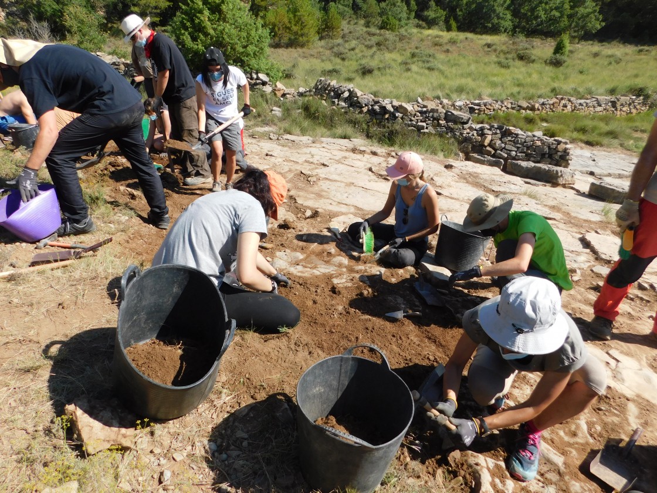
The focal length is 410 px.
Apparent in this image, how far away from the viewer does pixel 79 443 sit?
1.87m

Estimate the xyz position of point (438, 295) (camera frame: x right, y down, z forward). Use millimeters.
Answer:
(916, 408, 3396)

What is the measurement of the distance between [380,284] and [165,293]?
1.89m

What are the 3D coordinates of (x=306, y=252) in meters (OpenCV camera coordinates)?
(-0.22, 0.06, 4.04)

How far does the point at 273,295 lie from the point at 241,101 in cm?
840

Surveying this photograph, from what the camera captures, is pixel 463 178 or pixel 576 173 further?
pixel 576 173

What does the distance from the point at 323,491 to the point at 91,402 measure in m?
1.22

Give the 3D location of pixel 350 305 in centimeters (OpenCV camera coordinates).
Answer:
(17, 47, 324)

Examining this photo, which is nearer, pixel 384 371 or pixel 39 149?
pixel 384 371

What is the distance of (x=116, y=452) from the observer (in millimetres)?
1848

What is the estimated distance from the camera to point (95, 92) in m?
3.22

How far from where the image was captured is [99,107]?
3.27m

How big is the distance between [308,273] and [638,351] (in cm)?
262

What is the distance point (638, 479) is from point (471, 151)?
8861mm

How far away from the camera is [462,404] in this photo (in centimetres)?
243

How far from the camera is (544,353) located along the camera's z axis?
1780mm

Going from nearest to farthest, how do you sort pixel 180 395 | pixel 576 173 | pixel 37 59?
pixel 180 395, pixel 37 59, pixel 576 173

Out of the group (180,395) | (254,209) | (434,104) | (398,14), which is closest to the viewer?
(180,395)

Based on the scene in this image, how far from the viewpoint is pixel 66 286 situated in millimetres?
2877

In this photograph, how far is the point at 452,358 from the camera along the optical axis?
2.26 metres

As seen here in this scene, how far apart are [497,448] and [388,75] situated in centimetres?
1654

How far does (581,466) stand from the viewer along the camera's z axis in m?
2.15

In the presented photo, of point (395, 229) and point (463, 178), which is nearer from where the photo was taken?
point (395, 229)
